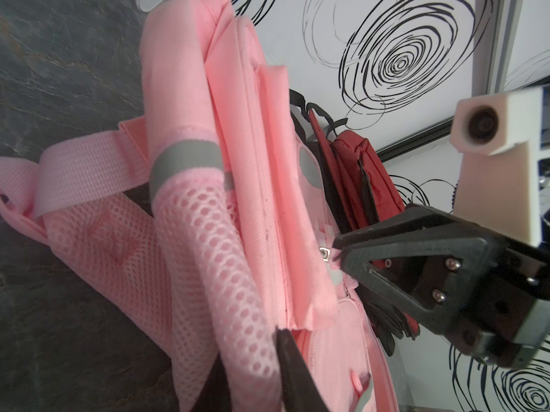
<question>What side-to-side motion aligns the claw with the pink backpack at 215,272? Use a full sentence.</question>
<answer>With respect to the gripper tips, the lateral displacement of the pink backpack at 215,272 is 0.013 m to the left.</answer>
